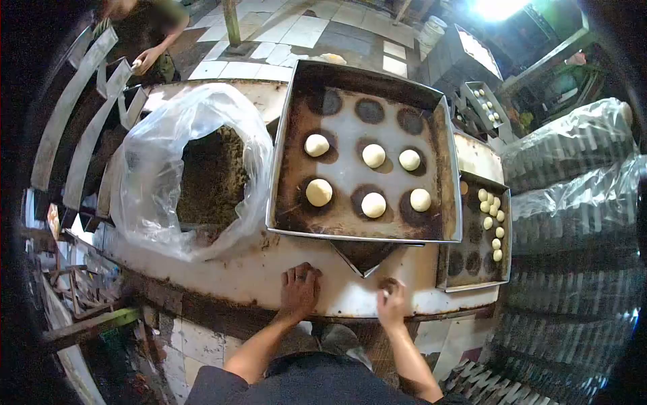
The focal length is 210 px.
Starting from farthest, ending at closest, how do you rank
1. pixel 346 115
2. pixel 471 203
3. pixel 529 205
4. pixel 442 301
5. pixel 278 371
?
pixel 529 205 > pixel 471 203 > pixel 442 301 > pixel 278 371 > pixel 346 115

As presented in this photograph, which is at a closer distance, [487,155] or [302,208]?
[302,208]

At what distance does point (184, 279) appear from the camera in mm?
472

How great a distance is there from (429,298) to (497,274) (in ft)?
1.295

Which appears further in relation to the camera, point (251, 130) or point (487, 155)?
point (487, 155)

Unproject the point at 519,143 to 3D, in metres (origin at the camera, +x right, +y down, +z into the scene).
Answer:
(1.922, -0.737, 1.446)

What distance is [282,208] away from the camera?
0.412 m

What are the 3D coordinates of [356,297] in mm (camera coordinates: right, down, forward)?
(58, 246, 573)

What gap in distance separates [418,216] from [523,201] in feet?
5.821

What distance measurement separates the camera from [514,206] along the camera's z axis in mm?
1426

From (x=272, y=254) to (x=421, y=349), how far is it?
1765 millimetres

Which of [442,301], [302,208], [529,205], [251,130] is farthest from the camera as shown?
[529,205]

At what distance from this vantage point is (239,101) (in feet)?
0.839

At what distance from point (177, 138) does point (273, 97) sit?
1.453 ft

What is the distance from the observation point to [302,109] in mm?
454

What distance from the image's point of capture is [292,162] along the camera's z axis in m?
0.428

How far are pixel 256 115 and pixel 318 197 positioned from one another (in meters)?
0.192

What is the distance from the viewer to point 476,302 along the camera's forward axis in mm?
641

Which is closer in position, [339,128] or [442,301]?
[339,128]

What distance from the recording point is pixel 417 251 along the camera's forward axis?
623mm

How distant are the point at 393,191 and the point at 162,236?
0.491m

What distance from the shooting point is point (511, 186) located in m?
1.586

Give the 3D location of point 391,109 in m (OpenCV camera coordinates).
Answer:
(0.149, -0.282, 0.498)
